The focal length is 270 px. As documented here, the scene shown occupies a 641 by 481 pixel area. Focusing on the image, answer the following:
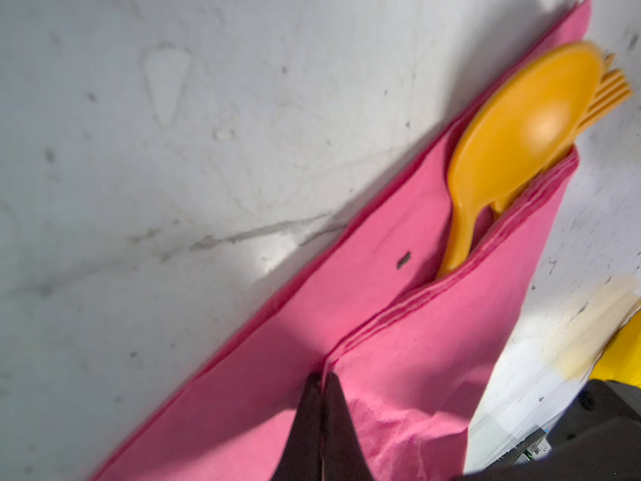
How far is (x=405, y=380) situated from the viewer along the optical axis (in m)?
0.114

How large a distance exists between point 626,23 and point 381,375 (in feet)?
0.498

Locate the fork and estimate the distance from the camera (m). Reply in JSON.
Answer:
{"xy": [613, 89], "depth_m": 0.080}

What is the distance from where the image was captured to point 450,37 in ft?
0.211

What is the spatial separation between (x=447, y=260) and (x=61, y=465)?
116 mm

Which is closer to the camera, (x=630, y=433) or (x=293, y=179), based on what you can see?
(x=293, y=179)

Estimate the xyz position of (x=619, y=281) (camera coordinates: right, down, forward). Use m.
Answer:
(0.320, 0.041, 0.284)

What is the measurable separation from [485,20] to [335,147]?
50mm

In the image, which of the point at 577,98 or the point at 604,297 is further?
the point at 604,297

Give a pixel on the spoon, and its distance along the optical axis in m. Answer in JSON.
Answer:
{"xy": [530, 124], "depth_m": 0.073}

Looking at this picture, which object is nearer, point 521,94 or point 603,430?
point 521,94

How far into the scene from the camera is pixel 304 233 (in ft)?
0.228

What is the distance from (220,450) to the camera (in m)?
0.085

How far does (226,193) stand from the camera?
0.056 meters

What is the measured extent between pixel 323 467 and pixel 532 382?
31.4 cm

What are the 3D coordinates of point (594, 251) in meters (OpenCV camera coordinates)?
(0.201, 0.008, 0.195)

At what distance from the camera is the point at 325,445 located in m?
0.072

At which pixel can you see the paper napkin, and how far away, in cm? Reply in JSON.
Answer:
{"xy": [426, 333], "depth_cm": 10.6}

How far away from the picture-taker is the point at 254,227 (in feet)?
0.205

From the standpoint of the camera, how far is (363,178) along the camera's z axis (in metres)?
0.070
